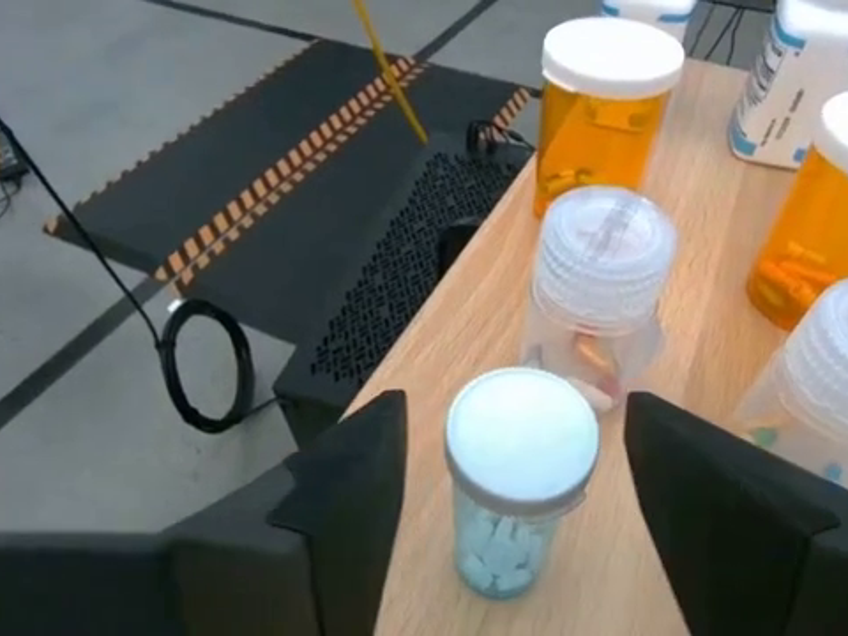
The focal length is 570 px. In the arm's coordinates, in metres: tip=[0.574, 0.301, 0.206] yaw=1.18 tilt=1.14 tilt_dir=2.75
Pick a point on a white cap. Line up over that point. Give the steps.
White cap: pixel (522, 476)
Going straight down, the gripper lands at: (515, 423)
Offset right in the picture ≈ 0.000 m
Offset up in the picture ≈ -0.015 m
Picture right, in the arm's axes = (cos(yaw), sin(yaw)) = (cos(1.18), sin(1.18)) = (0.381, 0.925)
Picture up, in the arm's axes = (-sin(yaw), cos(yaw)) = (-0.925, 0.381)
Move = offset right × picture right + offset up × picture up = 0.000 × (0.381, 0.925) + (-0.015) × (-0.925, 0.381) = (0.014, -0.006) m
Target = tip + move = (0.574, 0.301) + (0.014, -0.006) = (0.588, 0.295) m
Length of the move = √(0.014² + (-0.006)²) = 0.015 m
Lined up before moving (within 0.02 m)? 0.015 < 0.02, so yes
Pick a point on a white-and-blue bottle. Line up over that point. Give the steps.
White-and-blue bottle: pixel (813, 71)
Going straight down, the gripper lands at: (515, 423)
Offset right in the picture ≈ 0.124 m
Offset up in the picture ≈ 0.159 m
Picture right, in the arm's axes = (cos(yaw), sin(yaw)) = (cos(1.18), sin(1.18)) = (0.381, 0.925)
Picture up, in the arm's axes = (-sin(yaw), cos(yaw)) = (-0.925, 0.381)
Move = offset right × picture right + offset up × picture up = 0.124 × (0.381, 0.925) + 0.159 × (-0.925, 0.381) = (-0.100, 0.175) m
Target = tip + move = (0.574, 0.301) + (-0.100, 0.175) = (0.474, 0.476) m
Length of the move = √((-0.100)² + 0.175²) = 0.202 m
Lined up before moving (within 0.02 m)? 0.202 ≥ 0.02, so no
